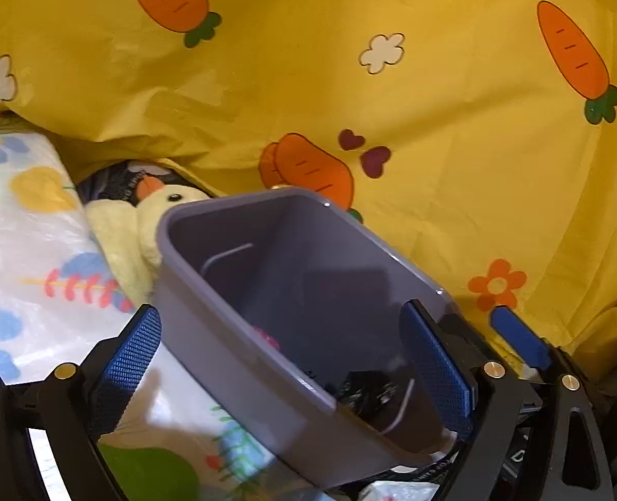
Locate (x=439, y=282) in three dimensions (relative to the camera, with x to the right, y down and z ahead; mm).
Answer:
(193, 49, 430)

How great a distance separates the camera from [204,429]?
174 mm

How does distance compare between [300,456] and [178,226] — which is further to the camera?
[178,226]

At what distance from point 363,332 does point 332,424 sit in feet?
0.758

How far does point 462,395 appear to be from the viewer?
0.230 feet

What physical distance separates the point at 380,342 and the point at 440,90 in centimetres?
31.9

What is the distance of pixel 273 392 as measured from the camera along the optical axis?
15.9cm

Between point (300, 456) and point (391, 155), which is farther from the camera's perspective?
point (391, 155)

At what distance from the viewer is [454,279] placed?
16.40 inches

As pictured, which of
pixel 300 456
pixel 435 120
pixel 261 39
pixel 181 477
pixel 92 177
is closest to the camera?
pixel 181 477

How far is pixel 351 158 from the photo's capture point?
430 millimetres

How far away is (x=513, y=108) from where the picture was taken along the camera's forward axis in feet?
0.983

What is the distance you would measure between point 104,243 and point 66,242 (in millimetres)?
94

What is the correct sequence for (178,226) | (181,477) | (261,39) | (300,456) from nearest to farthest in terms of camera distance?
1. (181,477)
2. (300,456)
3. (178,226)
4. (261,39)

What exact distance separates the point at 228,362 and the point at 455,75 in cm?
39.3

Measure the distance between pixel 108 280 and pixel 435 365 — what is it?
23.4cm

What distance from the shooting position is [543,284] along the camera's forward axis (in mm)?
343

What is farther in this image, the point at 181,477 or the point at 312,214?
the point at 312,214

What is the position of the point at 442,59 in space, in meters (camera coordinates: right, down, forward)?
(0.176, -0.233, 0.314)

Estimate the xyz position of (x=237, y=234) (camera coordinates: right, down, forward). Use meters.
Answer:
(-0.066, -0.015, 0.286)

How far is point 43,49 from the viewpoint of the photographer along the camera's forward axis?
198mm

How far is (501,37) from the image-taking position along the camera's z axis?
265 mm

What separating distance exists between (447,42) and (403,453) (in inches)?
16.54
